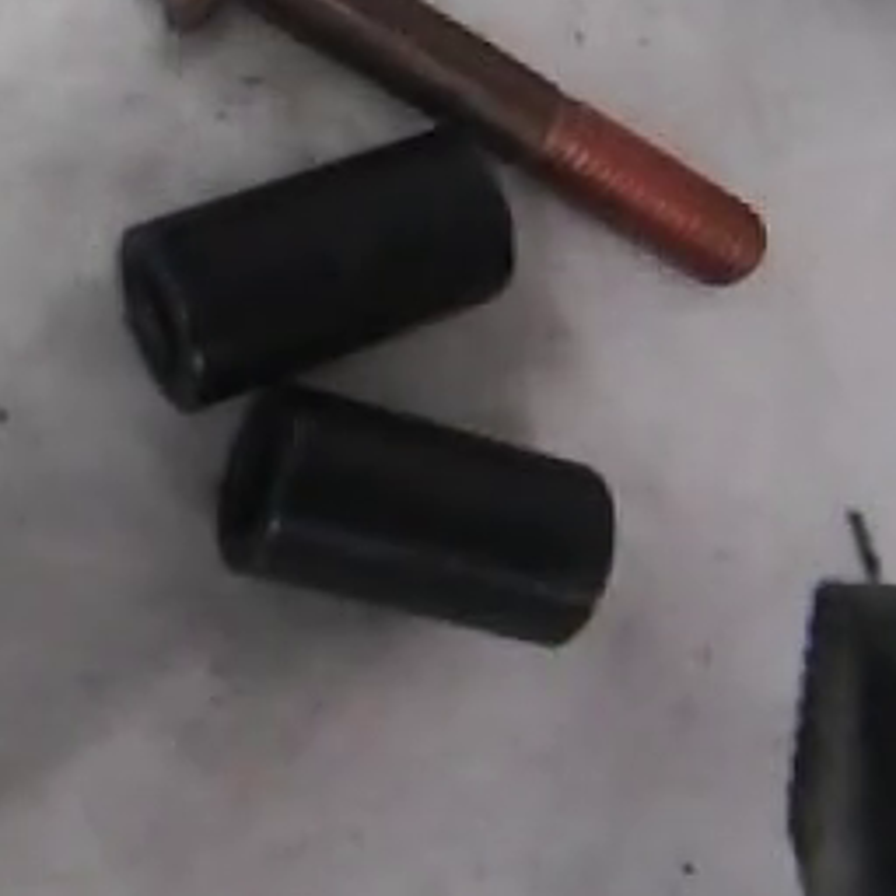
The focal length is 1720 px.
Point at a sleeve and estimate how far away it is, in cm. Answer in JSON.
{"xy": [418, 509], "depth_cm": 15.3}
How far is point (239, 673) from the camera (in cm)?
15.8
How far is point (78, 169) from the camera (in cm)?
15.7
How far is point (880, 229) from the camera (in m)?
0.189
